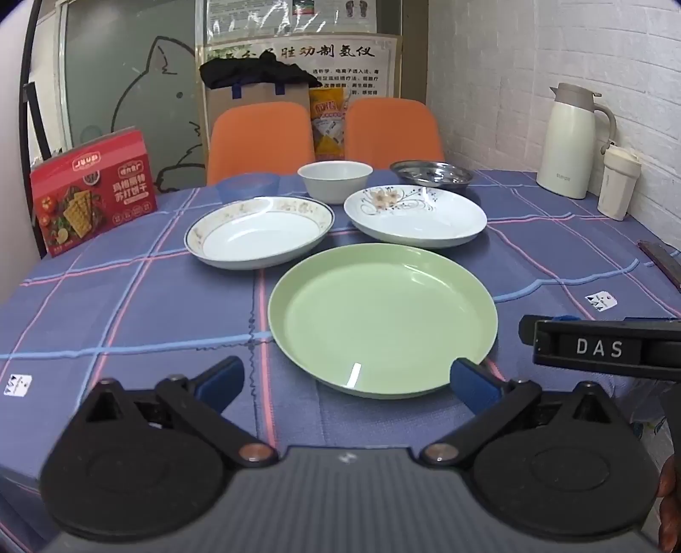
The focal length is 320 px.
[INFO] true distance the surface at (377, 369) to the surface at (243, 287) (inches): 6.2
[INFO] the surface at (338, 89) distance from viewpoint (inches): 51.1
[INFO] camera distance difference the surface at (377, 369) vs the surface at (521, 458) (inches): 6.4
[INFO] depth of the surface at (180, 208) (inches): 19.4
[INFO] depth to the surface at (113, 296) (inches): 11.0
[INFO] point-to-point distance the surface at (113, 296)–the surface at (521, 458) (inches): 14.9
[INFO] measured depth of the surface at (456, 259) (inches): 13.4
